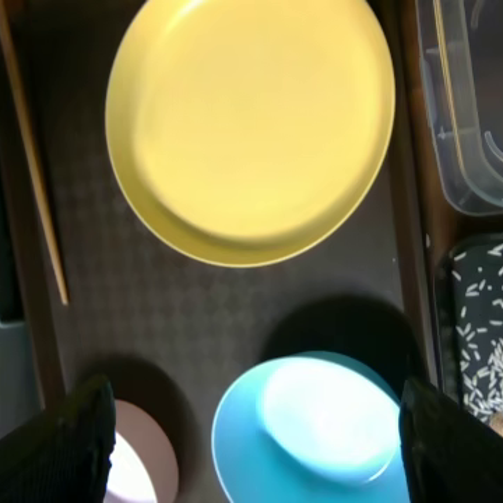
- Measure the sideways offset of the blue bowl seen at column 306, row 442 from the jaws. (Unit: cm) Just the number. Count right as positive.
= 3.5
- How far do the arm's fingertips sit from the yellow plate seen at column 250, row 92 (cm)? Just the number.
= 22.9
- on the wrist cam picture how far up or down is the blue bowl seen at column 306, row 442 from where the fingers aim
(Unit: cm) Just the number. Positive means up.
= -16.5
- Along the direction of approach, how far does the blue bowl seen at column 306, row 442 lie ahead of the tips (cm)? Just the number.
= 14.4
